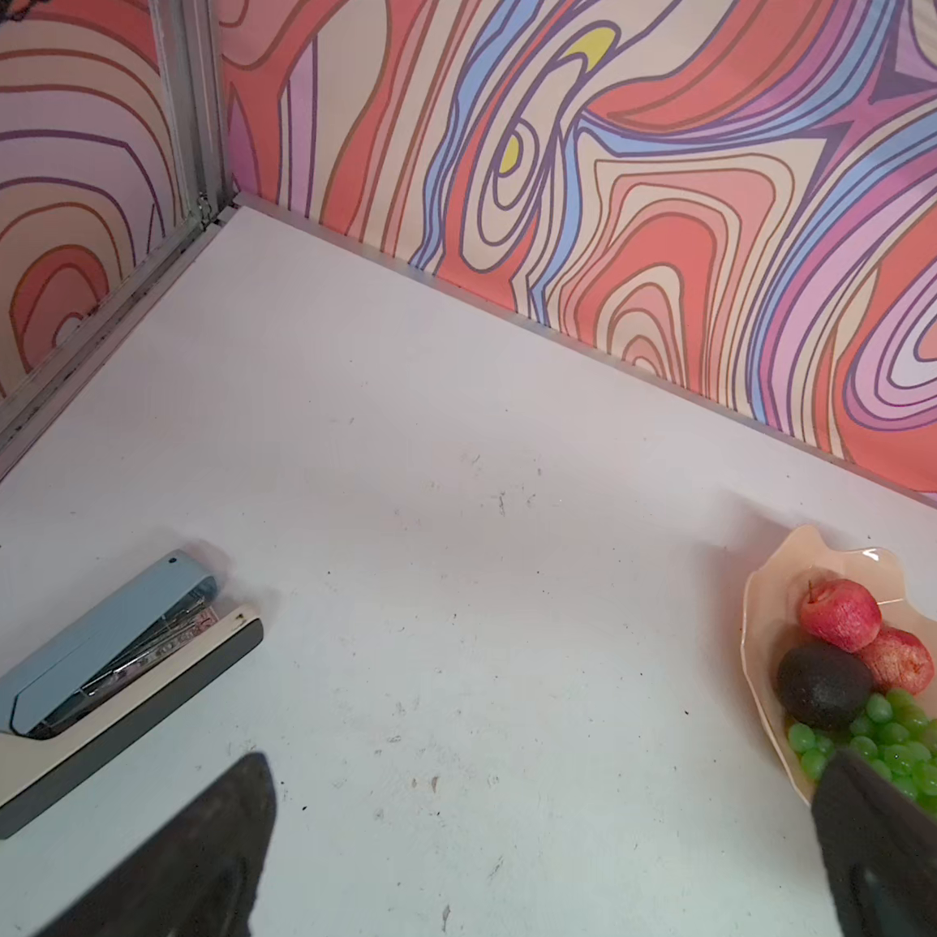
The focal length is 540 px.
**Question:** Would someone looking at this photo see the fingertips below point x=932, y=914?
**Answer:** no

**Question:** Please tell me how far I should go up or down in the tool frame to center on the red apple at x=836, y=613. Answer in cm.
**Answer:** down by 20.5

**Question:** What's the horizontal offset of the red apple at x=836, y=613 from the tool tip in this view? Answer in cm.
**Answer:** right by 24.8

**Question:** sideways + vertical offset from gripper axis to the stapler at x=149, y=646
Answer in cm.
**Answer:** left by 21.0, then down by 12.1

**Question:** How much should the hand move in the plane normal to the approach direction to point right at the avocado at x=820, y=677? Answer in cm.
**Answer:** right by 21.5, then down by 22.1

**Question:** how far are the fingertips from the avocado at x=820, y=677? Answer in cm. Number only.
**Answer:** 39.1

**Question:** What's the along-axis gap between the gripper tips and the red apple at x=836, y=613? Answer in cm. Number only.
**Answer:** 28.9

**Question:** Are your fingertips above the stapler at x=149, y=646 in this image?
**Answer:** no

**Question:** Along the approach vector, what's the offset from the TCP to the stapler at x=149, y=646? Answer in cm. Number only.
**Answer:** 16.7

